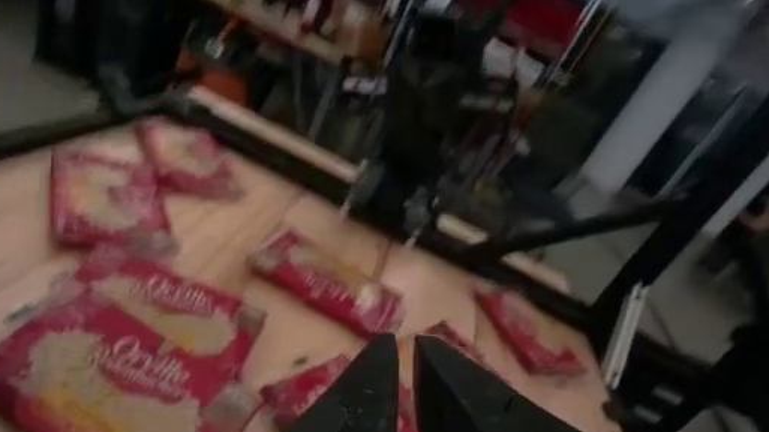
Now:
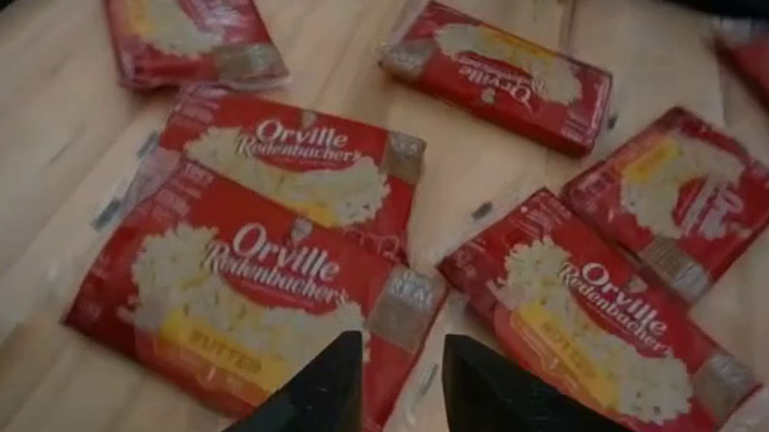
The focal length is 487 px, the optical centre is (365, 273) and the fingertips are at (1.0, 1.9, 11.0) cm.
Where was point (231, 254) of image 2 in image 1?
[110, 354]
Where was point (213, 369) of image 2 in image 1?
[74, 430]
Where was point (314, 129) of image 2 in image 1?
[189, 290]
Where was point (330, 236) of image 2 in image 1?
[186, 356]
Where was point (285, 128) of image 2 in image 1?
[169, 285]
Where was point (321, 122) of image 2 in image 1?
[195, 287]
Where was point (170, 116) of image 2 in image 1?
[83, 262]
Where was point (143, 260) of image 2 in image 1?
[40, 346]
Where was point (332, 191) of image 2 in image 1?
[194, 329]
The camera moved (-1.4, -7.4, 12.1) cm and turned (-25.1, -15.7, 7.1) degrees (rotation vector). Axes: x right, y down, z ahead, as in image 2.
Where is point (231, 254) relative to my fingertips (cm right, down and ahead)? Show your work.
In image 1: (110, 354)
Lens distortion: small
Corrected for the turn = (110, 354) rotated by (25.1, 15.7, -7.1) degrees = (259, 159)
Disparity in y = 159 − 254 = -95 px
Pixels from centre = 159 − 273 = -114 px
Depth = (focal length × move down − pixels from centre × move ahead) ÷ disparity = (487 × (-7.4) − (-114) × 12.1) ÷ (-95) = (-3603.8 − (-1379.4)) ÷ (-95) = -2224.4 ÷ (-95) = 23.4 cm
Right of the camera = (x − centre x) × depth ÷ focal length = (231 − 365) × 23.4 ÷ 487 = -6.4 cm
Down from the camera = (y − centre y) × depth ÷ focal length = (254 − 273) × 23.4 ÷ 487 = -0.9 cm
Offset = (right, down, depth) − fingertips = (-6.4, -0.9, 23.4) − (1.0, 1.9, 11.0) = (-7.4, -2.8, 12.4) cm
Between the fingers? no
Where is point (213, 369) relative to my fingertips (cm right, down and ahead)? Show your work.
In image 1: (74, 430)
Lens distortion: small
Corrected for the turn = (74, 430) rotated by (25.1, 15.7, -7.1) degrees = (249, 228)
Disparity in y = 228 − 369 = -141 px
Pixels from centre = 228 − 273 = -45 px
Depth = (focal length × move down − pixels from centre × move ahead) ÷ disparity = (487 × (-7.4) − (-45) × 12.1) ÷ (-141) = (-3603.8 − (-544.5)) ÷ (-141) = -3059.3 ÷ (-141) = 21.7 cm
Right of the camera = (x − centre x) × depth ÷ focal length = (213 − 365) × 21.7 ÷ 487 = -6.8 cm
Down from the camera = (y − centre y) × depth ÷ focal length = (369 − 273) × 21.7 ÷ 487 = 4.3 cm
Offset = (right, down, depth) − fingertips = (-6.8, 4.3, 21.7) − (1.0, 1.9, 11.0) = (-7.8, 2.4, 10.7) cm
Between the fingers? no
